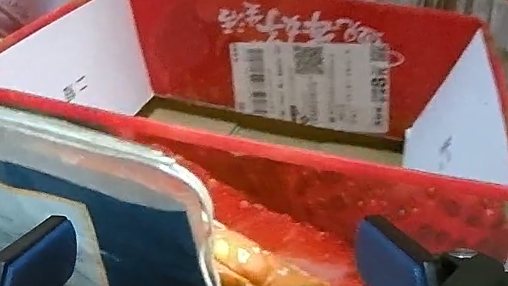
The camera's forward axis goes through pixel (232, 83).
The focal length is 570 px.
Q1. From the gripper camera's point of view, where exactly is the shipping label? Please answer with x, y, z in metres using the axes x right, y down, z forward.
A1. (0.080, -0.011, 0.465)

